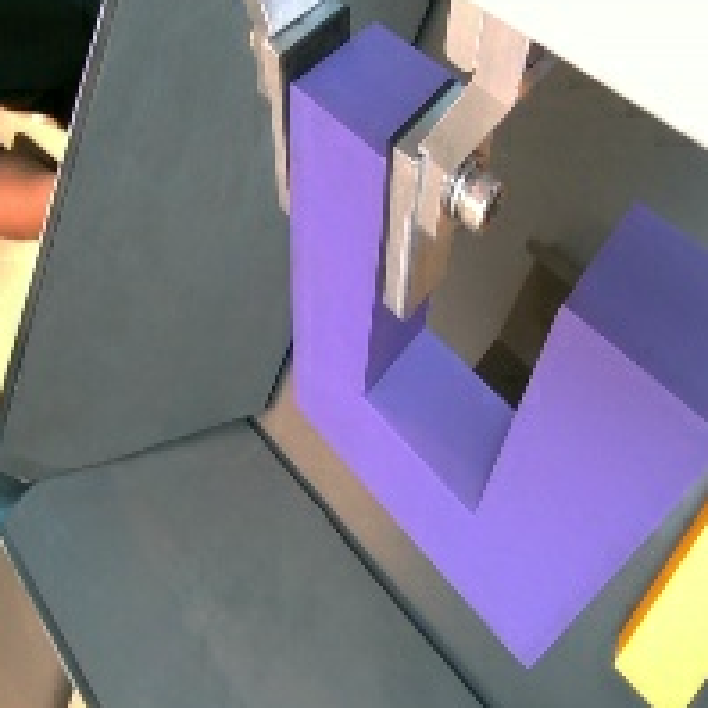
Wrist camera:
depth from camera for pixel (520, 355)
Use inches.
15.6

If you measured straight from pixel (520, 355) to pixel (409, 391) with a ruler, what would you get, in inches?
9.7

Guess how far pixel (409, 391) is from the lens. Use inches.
6.7

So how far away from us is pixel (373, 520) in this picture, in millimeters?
461

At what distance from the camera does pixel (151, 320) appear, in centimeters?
43.9

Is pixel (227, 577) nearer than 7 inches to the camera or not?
no

